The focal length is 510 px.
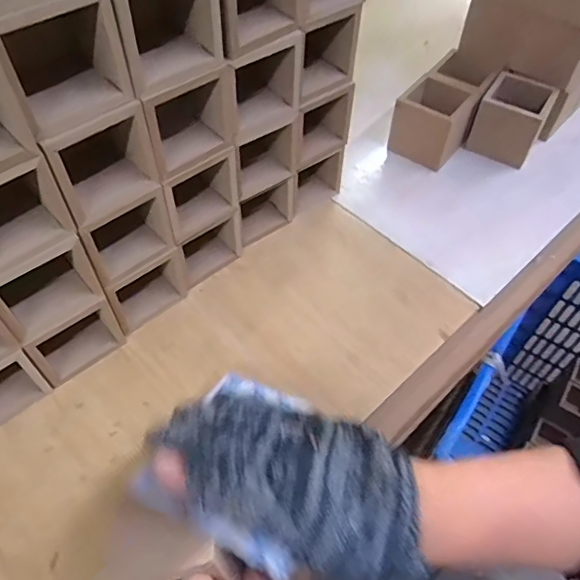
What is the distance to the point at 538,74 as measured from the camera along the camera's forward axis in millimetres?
515

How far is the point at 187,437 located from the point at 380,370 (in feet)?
0.580

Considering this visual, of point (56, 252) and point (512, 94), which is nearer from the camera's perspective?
point (56, 252)

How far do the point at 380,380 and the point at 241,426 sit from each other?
0.145m

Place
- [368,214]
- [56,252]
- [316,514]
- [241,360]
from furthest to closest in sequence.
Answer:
[368,214] > [241,360] > [56,252] > [316,514]

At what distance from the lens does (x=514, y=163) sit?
0.530m

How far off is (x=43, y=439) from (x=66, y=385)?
0.136ft

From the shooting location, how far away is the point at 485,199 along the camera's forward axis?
50.9 cm

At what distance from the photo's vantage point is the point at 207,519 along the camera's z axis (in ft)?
0.803

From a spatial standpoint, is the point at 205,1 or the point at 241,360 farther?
the point at 241,360

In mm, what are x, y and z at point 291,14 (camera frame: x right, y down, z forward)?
(1, -180, 335)

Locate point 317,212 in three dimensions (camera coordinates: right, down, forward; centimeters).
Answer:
(2.7, -7.5, 49.7)

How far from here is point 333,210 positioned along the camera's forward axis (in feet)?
1.637

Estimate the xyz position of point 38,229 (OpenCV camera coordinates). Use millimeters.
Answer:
(-150, -36, 304)

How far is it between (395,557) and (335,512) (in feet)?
0.130

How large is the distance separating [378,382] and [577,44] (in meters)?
0.363

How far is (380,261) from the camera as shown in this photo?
0.456m

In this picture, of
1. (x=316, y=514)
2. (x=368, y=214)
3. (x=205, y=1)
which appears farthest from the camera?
(x=368, y=214)

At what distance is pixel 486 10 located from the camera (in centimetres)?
51.6

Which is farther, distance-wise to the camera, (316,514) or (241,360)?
(241,360)

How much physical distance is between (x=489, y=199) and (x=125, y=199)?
13.83 inches

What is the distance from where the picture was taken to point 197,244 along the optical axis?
444 millimetres

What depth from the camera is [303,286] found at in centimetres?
44.0
